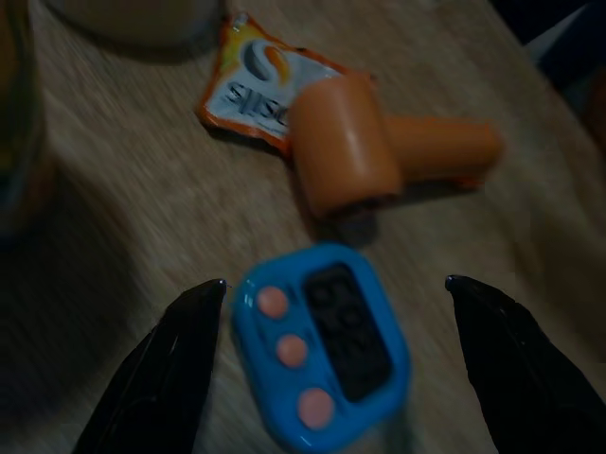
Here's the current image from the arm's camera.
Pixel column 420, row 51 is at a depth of 270 millimeters.
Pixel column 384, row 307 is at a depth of 152 millimeters.
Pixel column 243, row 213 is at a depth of 165 millimeters.
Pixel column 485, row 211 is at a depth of 232 millimeters.
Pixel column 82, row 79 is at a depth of 158 millimeters.
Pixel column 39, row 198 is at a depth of 121 millimeters.
